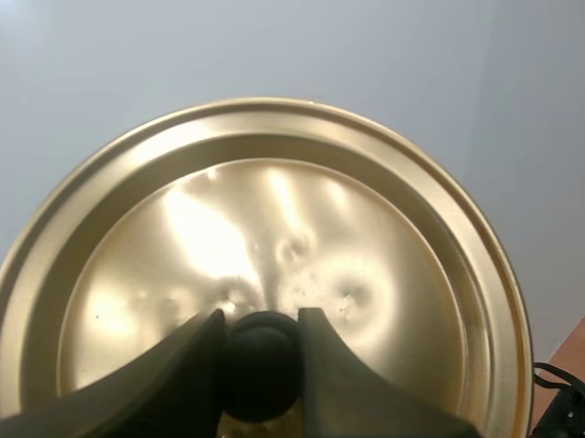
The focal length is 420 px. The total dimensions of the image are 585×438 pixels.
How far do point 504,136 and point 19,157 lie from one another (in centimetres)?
53.9

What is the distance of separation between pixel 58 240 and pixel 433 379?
144 millimetres

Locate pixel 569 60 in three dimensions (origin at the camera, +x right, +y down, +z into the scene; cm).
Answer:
(37.7, -21.6, 54.7)

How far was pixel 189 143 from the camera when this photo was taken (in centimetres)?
15.6

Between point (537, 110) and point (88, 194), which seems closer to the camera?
point (88, 194)

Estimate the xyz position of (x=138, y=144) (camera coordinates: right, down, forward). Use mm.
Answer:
(-57, -27, 155)

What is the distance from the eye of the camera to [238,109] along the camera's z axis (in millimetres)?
159

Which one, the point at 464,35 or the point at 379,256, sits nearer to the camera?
the point at 379,256

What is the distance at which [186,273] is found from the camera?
0.154 meters

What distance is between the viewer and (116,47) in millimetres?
365

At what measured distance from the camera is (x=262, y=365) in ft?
0.386

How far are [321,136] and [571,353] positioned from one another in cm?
65.5

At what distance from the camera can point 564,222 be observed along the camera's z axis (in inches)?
23.16

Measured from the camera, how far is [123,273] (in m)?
0.154

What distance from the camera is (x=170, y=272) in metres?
0.154

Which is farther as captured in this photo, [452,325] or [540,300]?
[540,300]

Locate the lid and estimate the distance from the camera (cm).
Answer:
[280, 220], 15.8 cm
